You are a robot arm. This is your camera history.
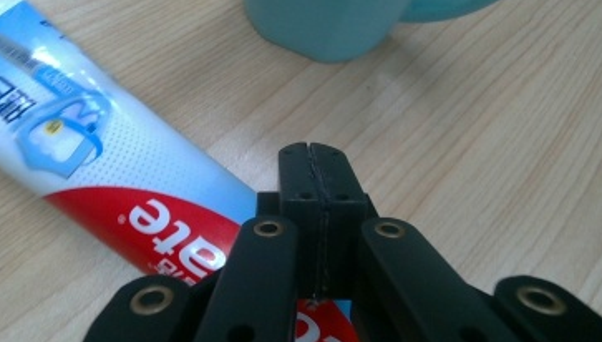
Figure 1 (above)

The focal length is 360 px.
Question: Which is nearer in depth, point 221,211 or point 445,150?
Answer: point 221,211

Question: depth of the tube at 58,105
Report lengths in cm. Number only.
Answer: 11.2

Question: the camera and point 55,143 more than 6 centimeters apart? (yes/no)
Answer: Yes

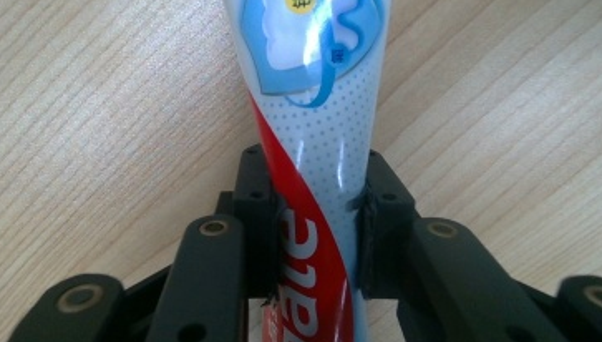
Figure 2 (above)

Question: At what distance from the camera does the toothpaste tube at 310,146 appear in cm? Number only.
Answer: 7.7

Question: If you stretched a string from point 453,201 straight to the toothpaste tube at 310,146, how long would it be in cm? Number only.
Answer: 7.0

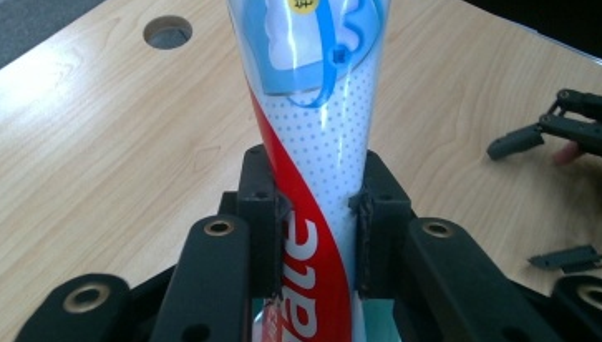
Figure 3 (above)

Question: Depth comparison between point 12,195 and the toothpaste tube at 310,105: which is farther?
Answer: point 12,195

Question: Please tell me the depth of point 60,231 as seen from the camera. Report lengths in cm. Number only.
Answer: 25.8

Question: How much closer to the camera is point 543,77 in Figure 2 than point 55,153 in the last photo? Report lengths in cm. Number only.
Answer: 17.2

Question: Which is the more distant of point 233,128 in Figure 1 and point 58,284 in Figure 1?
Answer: point 233,128 in Figure 1

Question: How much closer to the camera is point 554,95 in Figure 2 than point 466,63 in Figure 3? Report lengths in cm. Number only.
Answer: 26.3

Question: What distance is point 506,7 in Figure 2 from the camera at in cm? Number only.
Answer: 10.8

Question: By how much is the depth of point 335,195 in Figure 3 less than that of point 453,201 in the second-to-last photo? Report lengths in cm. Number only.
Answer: 3.8

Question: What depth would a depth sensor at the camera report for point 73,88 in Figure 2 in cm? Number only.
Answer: 10.2

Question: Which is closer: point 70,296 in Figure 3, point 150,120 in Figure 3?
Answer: point 70,296 in Figure 3

